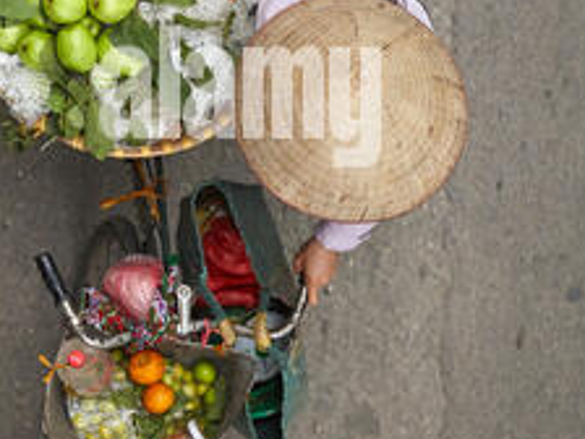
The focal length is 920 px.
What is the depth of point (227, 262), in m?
2.336
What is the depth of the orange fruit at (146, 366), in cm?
216.0
